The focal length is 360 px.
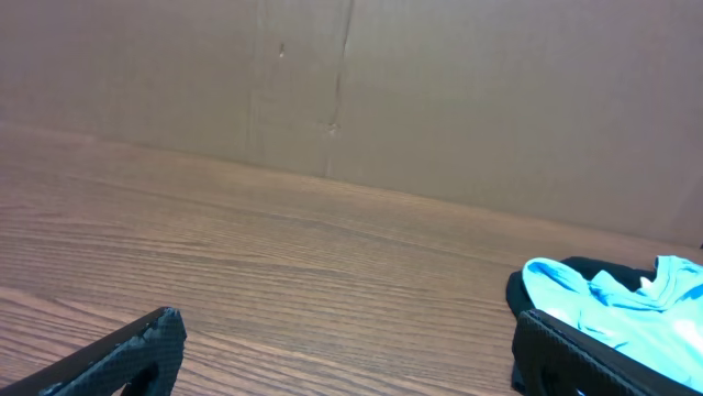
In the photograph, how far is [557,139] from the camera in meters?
0.57

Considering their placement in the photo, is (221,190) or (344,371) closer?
(344,371)

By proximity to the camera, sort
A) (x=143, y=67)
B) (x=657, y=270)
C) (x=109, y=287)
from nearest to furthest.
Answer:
(x=109, y=287) < (x=657, y=270) < (x=143, y=67)

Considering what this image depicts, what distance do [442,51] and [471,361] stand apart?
1.416ft

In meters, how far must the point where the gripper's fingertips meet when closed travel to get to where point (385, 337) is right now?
0.26

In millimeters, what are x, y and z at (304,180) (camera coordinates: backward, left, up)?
(-620, 75, 27)

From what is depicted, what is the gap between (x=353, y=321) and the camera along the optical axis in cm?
34.3

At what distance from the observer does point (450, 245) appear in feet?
1.62

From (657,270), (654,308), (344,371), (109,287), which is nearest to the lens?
(344,371)

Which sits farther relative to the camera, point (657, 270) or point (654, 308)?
point (657, 270)

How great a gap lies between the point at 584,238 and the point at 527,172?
0.14m

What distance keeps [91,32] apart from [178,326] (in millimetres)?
705

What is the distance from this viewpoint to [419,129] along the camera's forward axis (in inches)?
23.16

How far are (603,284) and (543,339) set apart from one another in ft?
1.36

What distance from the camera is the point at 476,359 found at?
32.2 centimetres

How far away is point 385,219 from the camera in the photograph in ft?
1.76

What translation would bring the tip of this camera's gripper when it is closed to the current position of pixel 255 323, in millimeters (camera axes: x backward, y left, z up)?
(-229, 84, -81)

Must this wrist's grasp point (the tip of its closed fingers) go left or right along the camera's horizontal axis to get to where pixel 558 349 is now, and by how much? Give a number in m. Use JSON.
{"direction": "right", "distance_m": 0.045}

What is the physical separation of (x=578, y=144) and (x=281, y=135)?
0.49m

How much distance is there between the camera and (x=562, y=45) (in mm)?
519

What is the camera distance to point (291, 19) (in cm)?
54.9

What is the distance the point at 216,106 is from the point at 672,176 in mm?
761

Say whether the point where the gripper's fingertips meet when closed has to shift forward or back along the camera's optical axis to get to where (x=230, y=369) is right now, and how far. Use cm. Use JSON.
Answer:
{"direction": "forward", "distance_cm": 18.6}

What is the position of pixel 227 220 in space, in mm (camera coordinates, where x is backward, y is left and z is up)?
(-473, 160, -32)

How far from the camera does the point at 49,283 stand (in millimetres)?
333

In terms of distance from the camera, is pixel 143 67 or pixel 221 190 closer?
pixel 221 190

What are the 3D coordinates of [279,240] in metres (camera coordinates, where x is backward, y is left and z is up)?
(-0.448, 0.086, -0.055)
